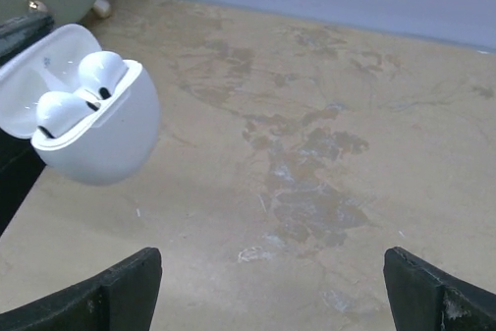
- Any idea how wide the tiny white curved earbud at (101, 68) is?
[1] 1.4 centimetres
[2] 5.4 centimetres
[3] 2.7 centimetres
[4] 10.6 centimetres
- 1
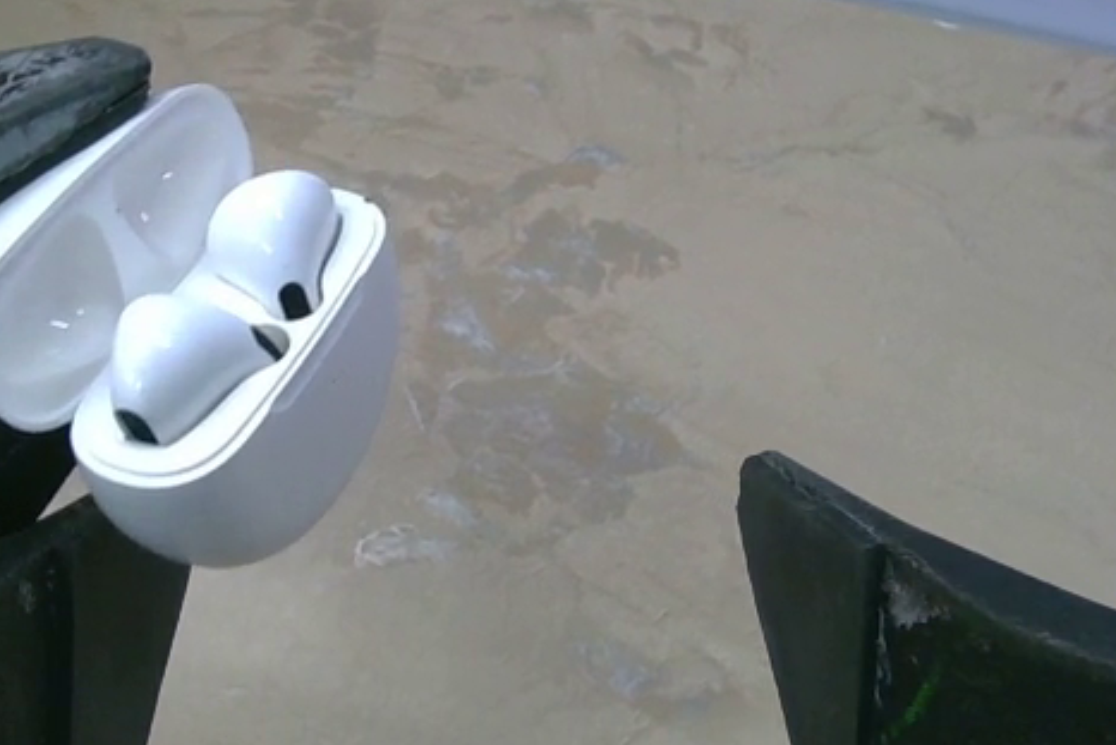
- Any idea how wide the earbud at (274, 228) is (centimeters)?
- 1.4 centimetres
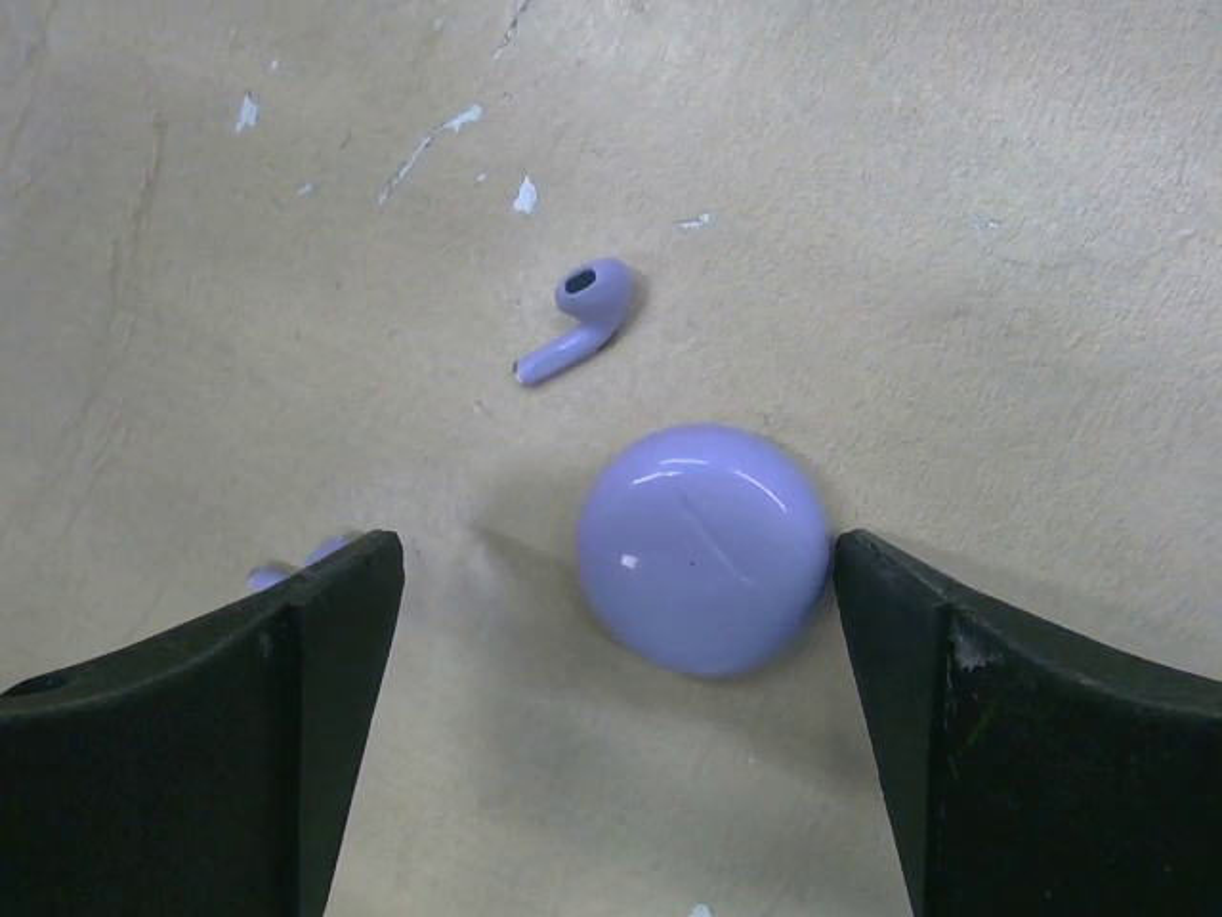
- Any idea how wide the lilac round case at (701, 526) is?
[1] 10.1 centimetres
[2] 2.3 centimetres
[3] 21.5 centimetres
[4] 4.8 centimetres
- 4
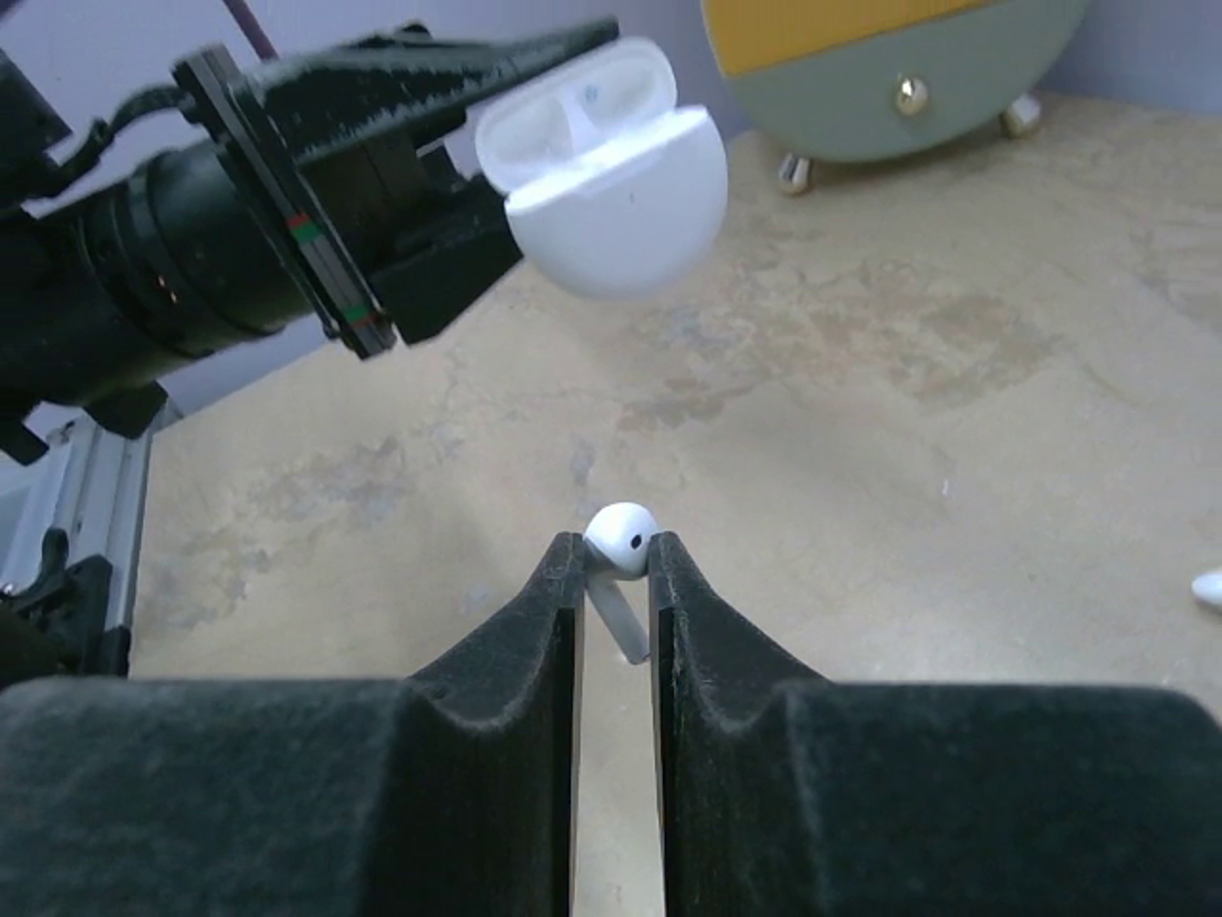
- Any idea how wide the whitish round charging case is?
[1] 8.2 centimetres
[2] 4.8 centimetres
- 2
